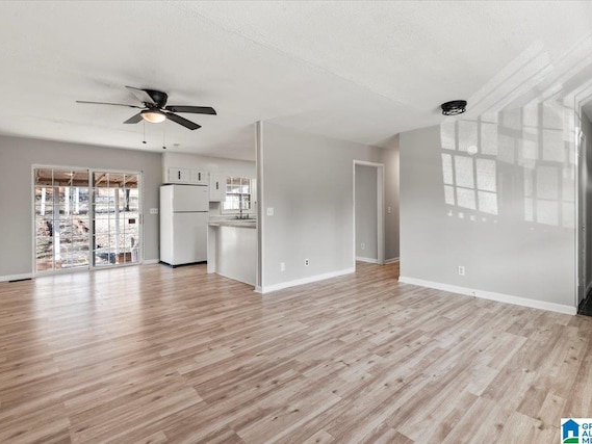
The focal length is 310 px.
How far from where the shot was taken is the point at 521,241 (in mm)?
3882

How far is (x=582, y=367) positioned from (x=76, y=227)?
7696mm

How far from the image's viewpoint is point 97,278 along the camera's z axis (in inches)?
220

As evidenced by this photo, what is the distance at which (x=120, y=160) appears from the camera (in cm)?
655

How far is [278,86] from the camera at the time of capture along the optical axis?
10.4 ft

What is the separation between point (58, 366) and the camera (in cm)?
244

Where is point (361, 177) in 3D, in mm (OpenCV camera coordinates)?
(1485, -1016, 6977)

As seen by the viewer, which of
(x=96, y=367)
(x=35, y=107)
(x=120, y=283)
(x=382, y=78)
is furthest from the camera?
(x=120, y=283)

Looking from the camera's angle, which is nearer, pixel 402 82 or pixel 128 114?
pixel 402 82

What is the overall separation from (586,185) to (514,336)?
9.53 feet

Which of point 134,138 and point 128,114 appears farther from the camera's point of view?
point 134,138

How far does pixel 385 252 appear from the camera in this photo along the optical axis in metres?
6.67

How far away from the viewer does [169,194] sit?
6626 millimetres

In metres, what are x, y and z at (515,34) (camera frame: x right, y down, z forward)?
(1.60, -1.36, 2.24)

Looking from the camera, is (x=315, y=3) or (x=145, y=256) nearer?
(x=315, y=3)

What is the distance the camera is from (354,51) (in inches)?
98.4

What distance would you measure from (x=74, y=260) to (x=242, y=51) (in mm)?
5901

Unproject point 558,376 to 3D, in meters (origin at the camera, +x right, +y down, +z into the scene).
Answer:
(1.91, 1.13, 2.25)

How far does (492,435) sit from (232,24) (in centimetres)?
297

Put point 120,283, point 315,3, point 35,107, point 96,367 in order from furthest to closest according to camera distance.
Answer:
point 120,283, point 35,107, point 96,367, point 315,3

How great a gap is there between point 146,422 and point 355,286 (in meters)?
3.53

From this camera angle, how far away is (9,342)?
9.42 feet

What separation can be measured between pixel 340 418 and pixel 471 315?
244cm
